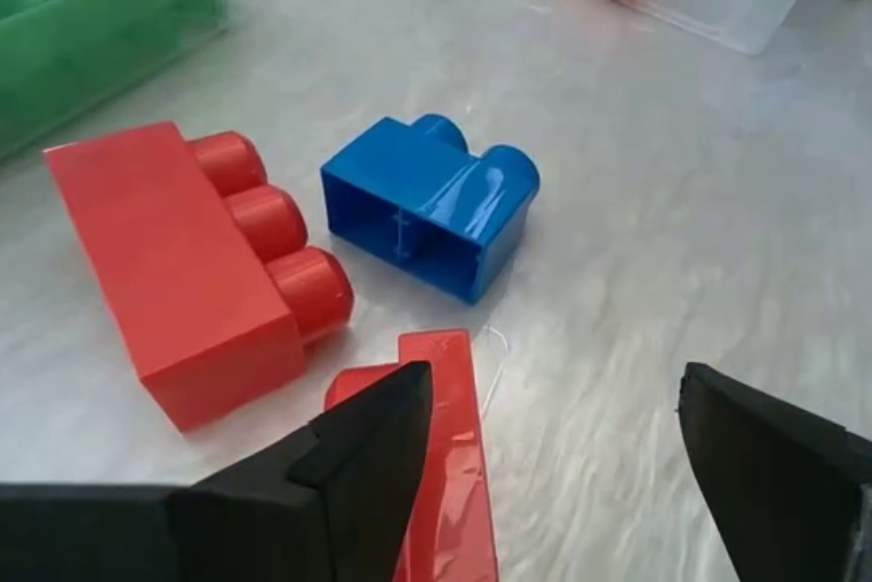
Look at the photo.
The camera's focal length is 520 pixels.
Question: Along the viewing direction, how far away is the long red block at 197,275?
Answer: 0.134 m.

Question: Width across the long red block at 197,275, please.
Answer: 0.055 m.

